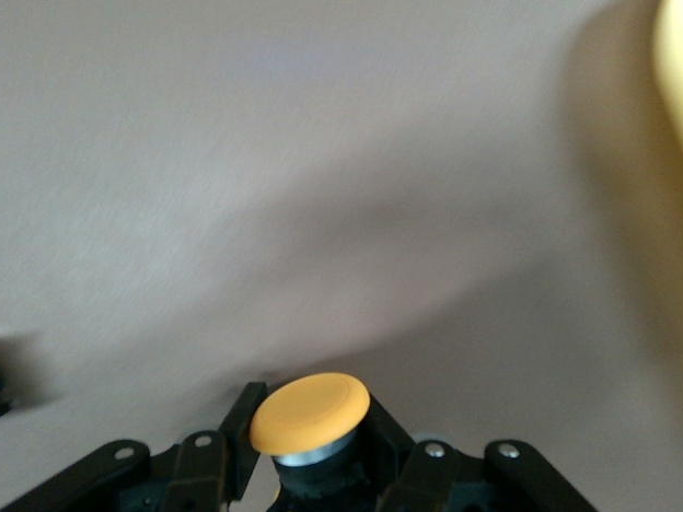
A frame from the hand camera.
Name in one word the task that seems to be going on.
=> Grasping
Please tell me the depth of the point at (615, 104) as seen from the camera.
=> ~15.7 cm.
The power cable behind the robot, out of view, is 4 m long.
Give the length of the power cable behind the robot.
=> 4 m long
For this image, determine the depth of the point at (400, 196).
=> ~16.1 cm.
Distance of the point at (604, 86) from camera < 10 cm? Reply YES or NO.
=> NO.
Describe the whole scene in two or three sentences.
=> A black gripper with metal fasteners reaches in from the bottom of the view, with a round yellow-orange disc above a silvery band between its two sides. Behind it is a plain, blurry pale grey surface with soft shadows. A blurred yellow shape shows at the right edge, and a small dark shape at the left.
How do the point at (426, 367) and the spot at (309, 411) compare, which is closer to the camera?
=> The spot at (309, 411).
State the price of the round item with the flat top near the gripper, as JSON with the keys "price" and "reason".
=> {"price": null, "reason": "The photo can't show what the item costs."}
